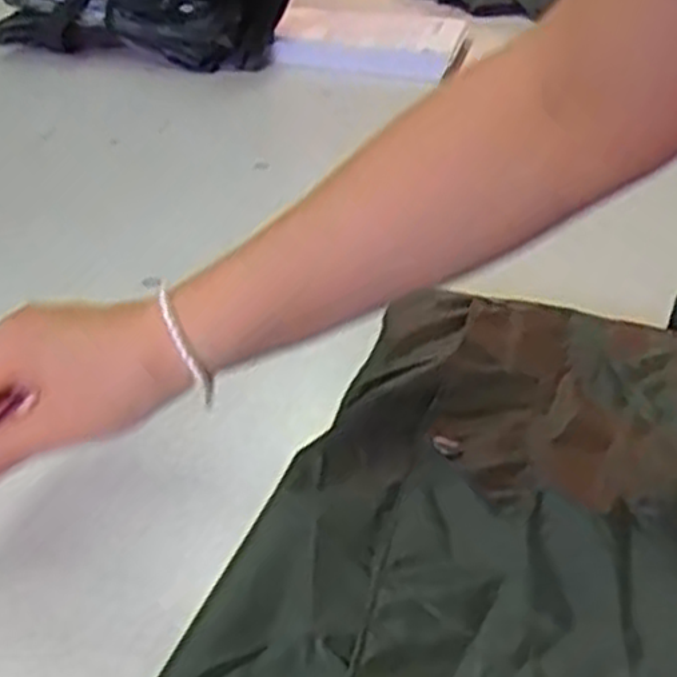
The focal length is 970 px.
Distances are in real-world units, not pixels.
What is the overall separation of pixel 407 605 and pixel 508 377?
0.569ft

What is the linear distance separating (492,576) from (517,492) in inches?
1.71

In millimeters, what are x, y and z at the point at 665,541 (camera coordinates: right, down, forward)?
(125, 78, 377)

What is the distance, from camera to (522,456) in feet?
1.388

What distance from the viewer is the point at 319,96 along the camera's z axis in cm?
128.1

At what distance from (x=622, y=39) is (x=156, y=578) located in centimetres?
31.3

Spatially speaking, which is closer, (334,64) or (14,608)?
(14,608)

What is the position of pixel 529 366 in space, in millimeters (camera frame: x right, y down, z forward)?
(101, 15, 515)

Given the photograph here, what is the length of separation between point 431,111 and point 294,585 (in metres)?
0.211

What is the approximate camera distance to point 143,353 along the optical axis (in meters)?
0.407

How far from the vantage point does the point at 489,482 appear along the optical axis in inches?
15.72

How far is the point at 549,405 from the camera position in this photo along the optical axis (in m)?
0.481

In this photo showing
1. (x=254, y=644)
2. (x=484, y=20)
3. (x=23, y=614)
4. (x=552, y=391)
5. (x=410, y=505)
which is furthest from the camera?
(x=484, y=20)

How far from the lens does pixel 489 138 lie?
409 millimetres

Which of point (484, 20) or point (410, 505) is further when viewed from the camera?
point (484, 20)

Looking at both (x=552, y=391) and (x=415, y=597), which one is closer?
(x=415, y=597)

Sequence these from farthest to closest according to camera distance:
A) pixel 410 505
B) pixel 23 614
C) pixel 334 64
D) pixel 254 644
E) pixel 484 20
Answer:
pixel 484 20, pixel 334 64, pixel 23 614, pixel 410 505, pixel 254 644

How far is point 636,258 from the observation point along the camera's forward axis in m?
0.829

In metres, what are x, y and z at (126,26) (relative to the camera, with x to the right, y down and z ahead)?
(-0.260, -0.383, 1.166)

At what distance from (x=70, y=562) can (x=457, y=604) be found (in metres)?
0.205

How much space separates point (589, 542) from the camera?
1.231 feet

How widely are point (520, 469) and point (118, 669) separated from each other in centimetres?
19.1

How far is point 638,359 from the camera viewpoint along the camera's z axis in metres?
0.539
